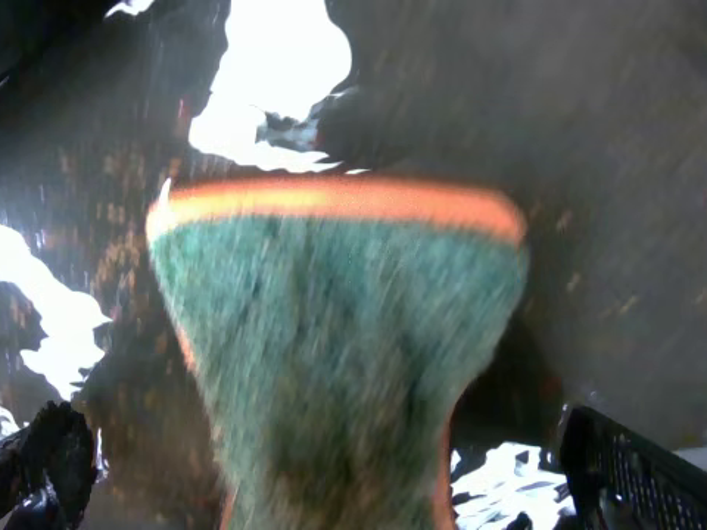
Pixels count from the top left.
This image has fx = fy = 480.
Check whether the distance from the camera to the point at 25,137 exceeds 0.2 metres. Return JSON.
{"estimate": false}
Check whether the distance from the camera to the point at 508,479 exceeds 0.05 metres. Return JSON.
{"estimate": true}
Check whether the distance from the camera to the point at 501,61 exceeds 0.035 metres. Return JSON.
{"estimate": true}
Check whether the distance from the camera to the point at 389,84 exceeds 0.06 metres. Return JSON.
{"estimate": true}
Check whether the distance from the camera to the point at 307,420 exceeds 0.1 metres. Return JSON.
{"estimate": false}
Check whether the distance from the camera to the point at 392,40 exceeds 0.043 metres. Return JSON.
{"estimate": true}
